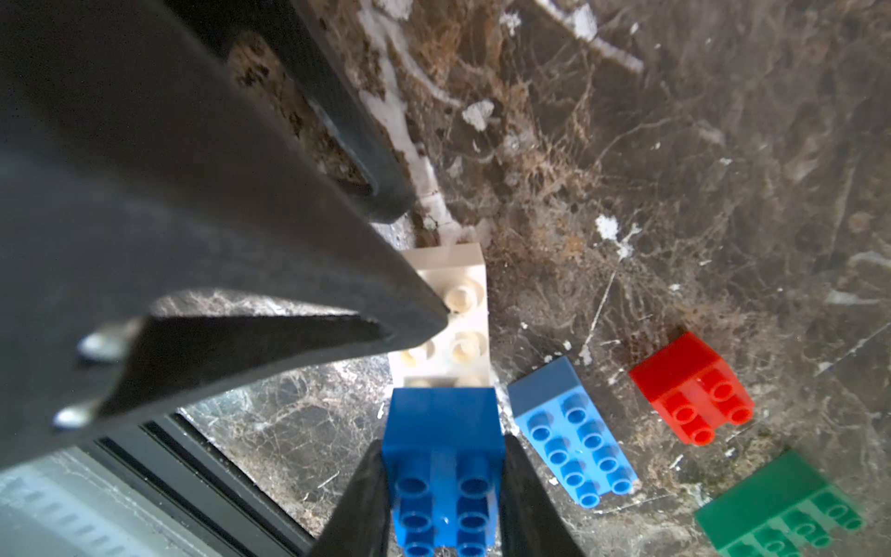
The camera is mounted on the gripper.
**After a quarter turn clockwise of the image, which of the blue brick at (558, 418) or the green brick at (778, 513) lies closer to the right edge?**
the blue brick

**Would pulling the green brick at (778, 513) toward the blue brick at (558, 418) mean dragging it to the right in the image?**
no

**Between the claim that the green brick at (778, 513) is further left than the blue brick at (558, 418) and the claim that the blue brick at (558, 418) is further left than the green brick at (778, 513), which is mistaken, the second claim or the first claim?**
the first claim

